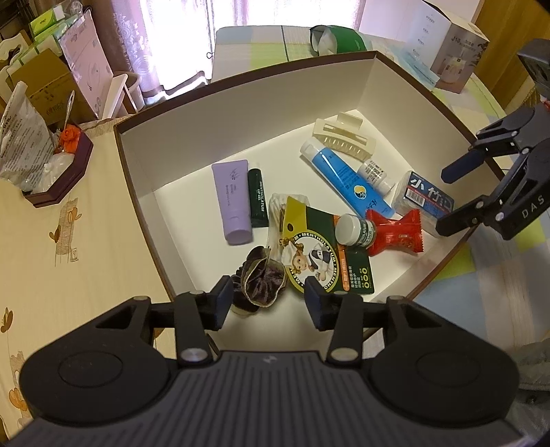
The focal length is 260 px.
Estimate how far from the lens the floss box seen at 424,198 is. 0.275 m
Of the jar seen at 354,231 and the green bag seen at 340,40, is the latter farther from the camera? Yes
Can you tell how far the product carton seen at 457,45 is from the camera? 0.328 m
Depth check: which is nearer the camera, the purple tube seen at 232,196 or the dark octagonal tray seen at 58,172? The purple tube
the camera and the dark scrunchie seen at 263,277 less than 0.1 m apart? No
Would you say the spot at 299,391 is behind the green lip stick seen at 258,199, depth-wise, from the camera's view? No
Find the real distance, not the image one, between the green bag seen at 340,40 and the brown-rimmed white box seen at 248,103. 0.254 m
